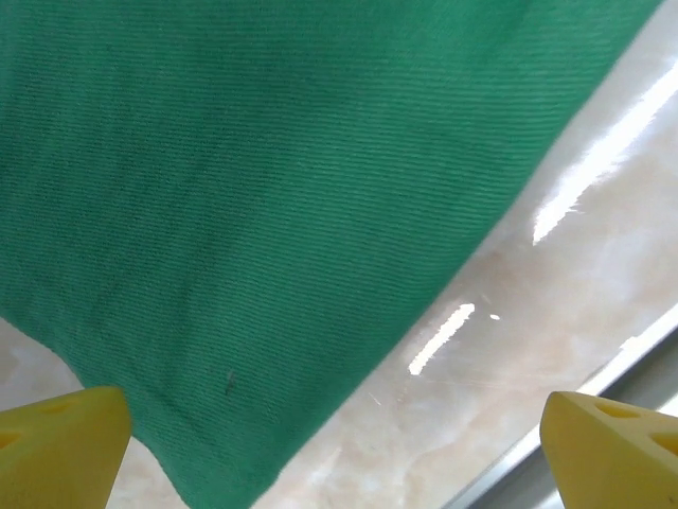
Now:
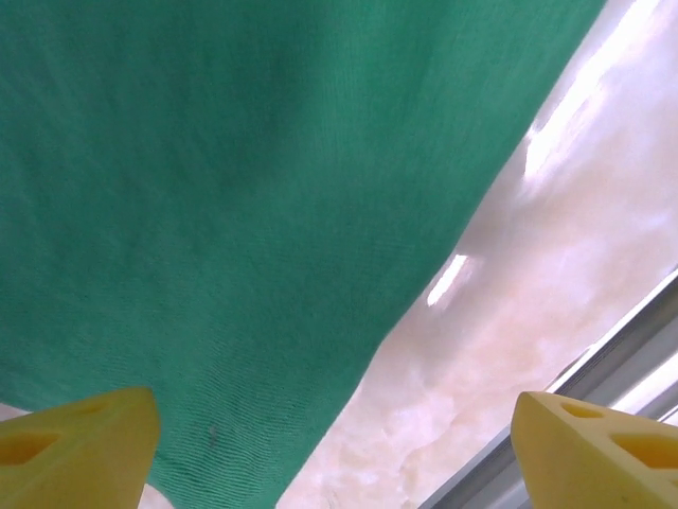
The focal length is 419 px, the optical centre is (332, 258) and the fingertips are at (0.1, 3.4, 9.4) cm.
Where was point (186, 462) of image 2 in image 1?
[193, 411]
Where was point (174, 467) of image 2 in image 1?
[178, 415]
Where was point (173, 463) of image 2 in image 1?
[178, 411]
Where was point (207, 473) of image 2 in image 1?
[215, 423]
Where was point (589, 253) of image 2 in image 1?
[630, 248]
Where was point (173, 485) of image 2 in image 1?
[172, 436]
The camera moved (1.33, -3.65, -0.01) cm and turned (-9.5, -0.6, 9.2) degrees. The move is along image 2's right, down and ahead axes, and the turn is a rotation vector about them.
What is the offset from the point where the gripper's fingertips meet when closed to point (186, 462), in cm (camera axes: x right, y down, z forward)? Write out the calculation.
Same point in image 1: (193, 411)
Lens distortion: small
Corrected for the turn = (193, 411) rotated by (9.5, 0.6, -9.2) degrees = (224, 355)
Parallax in y = 355 - 462 = -107 px
Pixels from centre = 355 - 258 = 97 px
Depth = (focal length × move down - pixels from centre × move ahead) / parallax = (419 × (-3.65) - 97 × (-0.01)) / (-107) = (-1529.35 - (-0.97)) / (-107) = -1528.38 / (-107) = 14.3 cm
Right of the camera = (x - centre x) × depth / focal length = (186 - 332) × 14.3 / 419 = -5.0 cm
Down from the camera = (y - centre y) × depth / focal length = (462 - 258) × 14.3 / 419 = 7.0 cm
From the fingertips = (right, down, depth) - fingertips = (-5.0, 7.0, 14.3) - (0.1, 3.4, 9.4) = (-5.1, 3.6, 4.9) cm
Is that point where the fingertips would close? no
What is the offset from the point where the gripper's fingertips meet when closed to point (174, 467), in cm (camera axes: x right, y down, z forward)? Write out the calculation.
Same point in image 1: (178, 415)
Lens distortion: small
Corrected for the turn = (178, 415) rotated by (9.5, 0.6, -9.2) degrees = (211, 360)
Parallax in y = 360 - 467 = -107 px
Pixels from centre = 360 - 258 = 102 px
Depth = (focal length × move down - pixels from centre × move ahead) / parallax = (419 × (-3.65) - 102 × (-0.01)) / (-107) = (-1529.35 - (-1.02)) / (-107) = -1528.33 / (-107) = 14.3 cm
Right of the camera = (x - centre x) × depth / focal length = (174 - 332) × 14.3 / 419 = -5.4 cm
Down from the camera = (y - centre y) × depth / focal length = (467 - 258) × 14.3 / 419 = 7.1 cm
From the fingertips = (right, down, depth) - fingertips = (-5.4, 7.1, 14.3) - (0.1, 3.4, 9.4) = (-5.5, 3.7, 4.9) cm
Is that point where the fingertips would close? no
